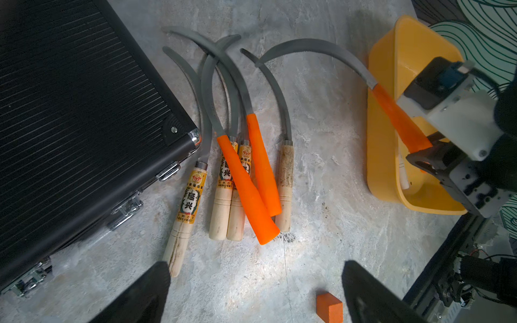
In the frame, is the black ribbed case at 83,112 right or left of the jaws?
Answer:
Left
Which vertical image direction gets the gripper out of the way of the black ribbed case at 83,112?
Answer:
Down
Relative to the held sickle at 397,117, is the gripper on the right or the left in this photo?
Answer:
Left
